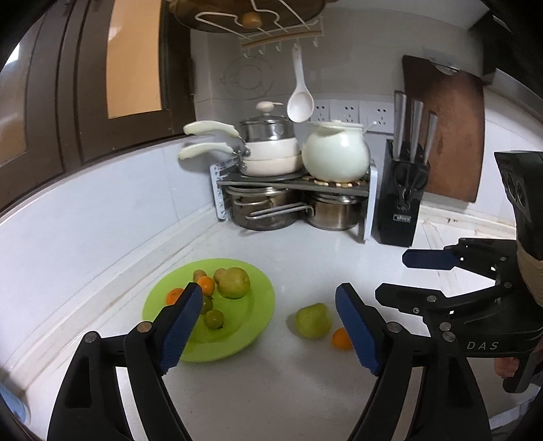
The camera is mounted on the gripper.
Question: Tell me if the white ladle at x=299, y=101 is farther away than the small orange at x=341, y=339. Return JSON.
Answer: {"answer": true}

Question: Depth reading at the pot rack at x=291, y=185 (meters)? Return JSON.
Answer: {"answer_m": 0.439}

Question: In this picture, how far from the camera is point x=220, y=327 (meters)? Return JSON.
Answer: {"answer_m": 0.270}

Question: Tell me which of the lime green plate at x=237, y=335 and point x=131, y=311 is more distant from the lens. Return JSON.
Answer: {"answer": "point x=131, y=311"}

Question: distance from camera to the green apple at x=233, y=282 (meters)? Return JSON.
Answer: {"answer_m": 0.304}

Question: Which one is more in the foreground, point x=105, y=328 or the black knife block at x=401, y=189? Return JSON.
Answer: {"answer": "point x=105, y=328"}

Question: how far away is the cream teapot at x=335, y=156 from the camera in this shot
Answer in meters. Return JSON.
Answer: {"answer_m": 0.372}

